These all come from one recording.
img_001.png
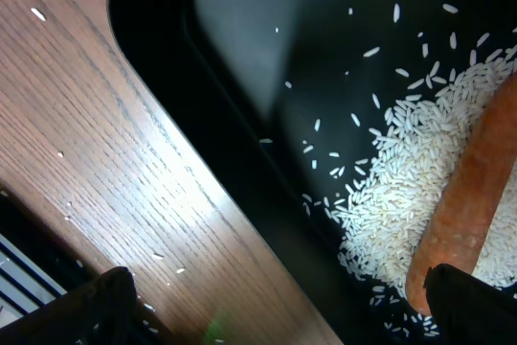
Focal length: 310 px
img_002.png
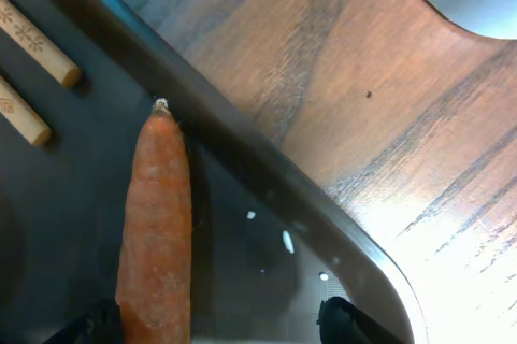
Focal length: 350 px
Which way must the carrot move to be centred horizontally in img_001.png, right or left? Left.
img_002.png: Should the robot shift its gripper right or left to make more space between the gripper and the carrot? Right.
